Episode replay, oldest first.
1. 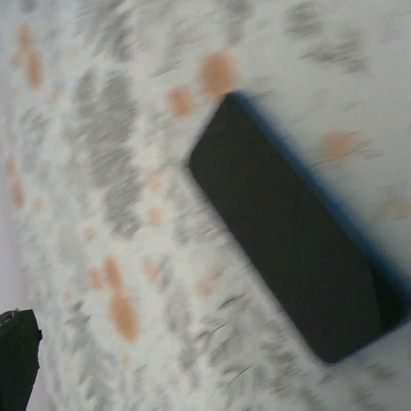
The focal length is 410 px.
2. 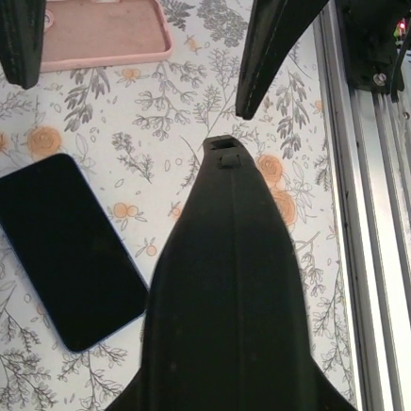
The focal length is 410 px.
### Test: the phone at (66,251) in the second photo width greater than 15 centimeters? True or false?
false

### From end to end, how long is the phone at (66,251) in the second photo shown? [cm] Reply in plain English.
Along its longest axis, the phone at (66,251) in the second photo shown measures 14.6 centimeters.

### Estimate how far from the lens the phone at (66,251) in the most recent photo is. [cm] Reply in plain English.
The camera sees the phone at (66,251) in the most recent photo at a depth of 30.9 centimeters.

